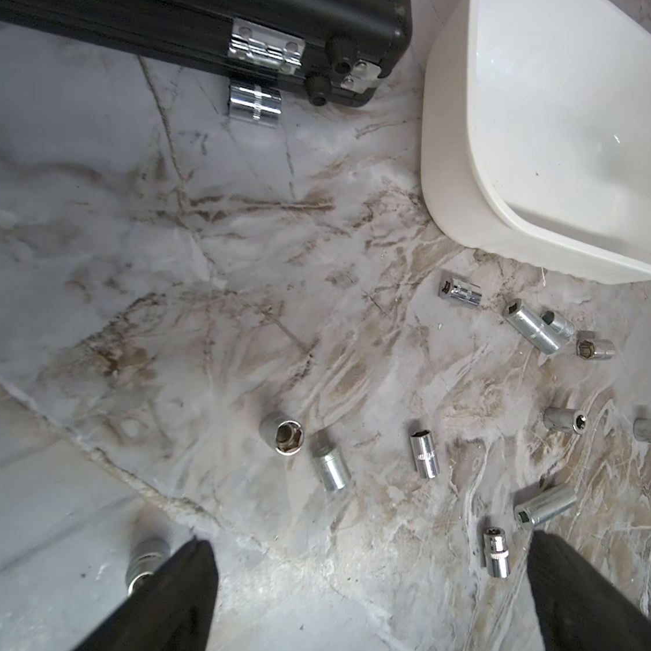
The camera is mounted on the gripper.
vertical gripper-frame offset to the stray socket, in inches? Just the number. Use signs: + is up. +3.9
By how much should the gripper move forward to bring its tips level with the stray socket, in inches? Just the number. 6.6
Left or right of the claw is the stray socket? left
